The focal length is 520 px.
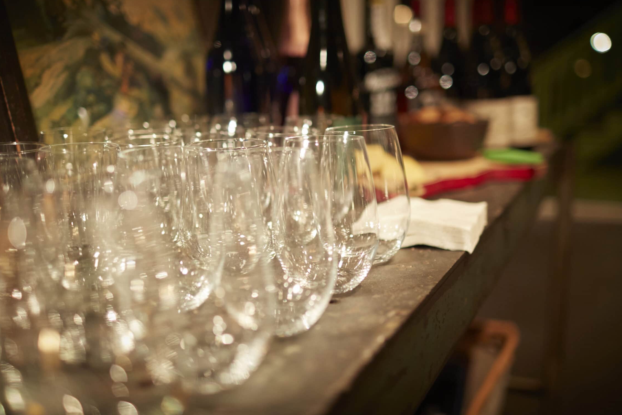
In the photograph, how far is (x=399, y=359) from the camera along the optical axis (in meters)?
0.44

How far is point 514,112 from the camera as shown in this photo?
5.12 ft

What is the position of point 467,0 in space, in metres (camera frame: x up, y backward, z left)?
(1.81, -4.57, -1.37)

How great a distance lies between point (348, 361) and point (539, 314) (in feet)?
8.17

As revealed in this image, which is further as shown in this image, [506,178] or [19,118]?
[506,178]

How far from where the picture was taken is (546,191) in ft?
4.45

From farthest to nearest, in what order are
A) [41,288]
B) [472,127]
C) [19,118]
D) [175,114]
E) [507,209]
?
1. [472,127]
2. [175,114]
3. [507,209]
4. [19,118]
5. [41,288]

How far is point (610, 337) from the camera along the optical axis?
228cm

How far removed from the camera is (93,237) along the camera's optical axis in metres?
0.46

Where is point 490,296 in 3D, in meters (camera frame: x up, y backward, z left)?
(-0.47, -2.79, -0.95)

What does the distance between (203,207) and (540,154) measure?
1.09 metres

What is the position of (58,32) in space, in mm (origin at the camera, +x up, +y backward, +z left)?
(277, -813, 399)

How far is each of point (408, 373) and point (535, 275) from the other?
9.67ft

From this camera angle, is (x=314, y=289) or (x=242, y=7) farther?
(x=242, y=7)

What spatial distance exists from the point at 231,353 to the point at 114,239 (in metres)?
0.13

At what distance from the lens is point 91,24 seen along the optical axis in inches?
34.4

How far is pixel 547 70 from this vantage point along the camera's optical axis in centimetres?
568

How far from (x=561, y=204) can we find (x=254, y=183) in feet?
5.91

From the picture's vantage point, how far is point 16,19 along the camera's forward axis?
74 cm

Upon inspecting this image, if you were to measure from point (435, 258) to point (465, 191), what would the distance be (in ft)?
1.47

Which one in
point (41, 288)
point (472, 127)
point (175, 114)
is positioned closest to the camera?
point (41, 288)

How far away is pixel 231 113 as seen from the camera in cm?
106

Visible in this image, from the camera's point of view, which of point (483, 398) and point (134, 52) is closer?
point (134, 52)
